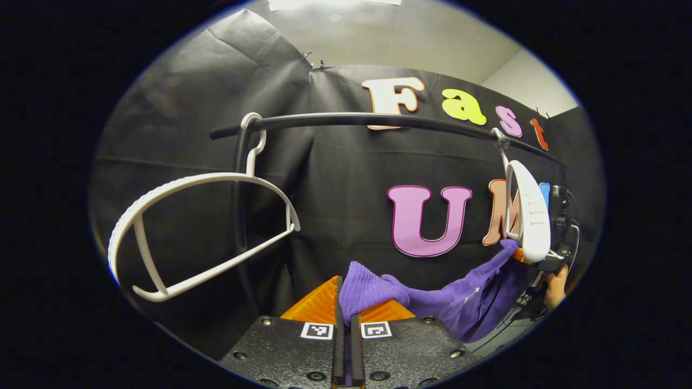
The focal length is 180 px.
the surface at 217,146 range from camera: 24.8 cm
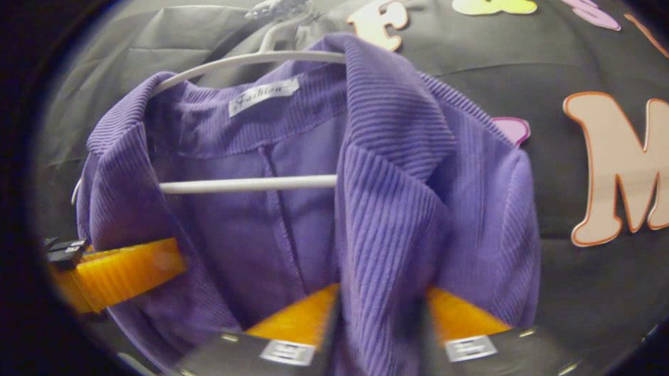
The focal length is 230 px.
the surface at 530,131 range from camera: 26.9 cm
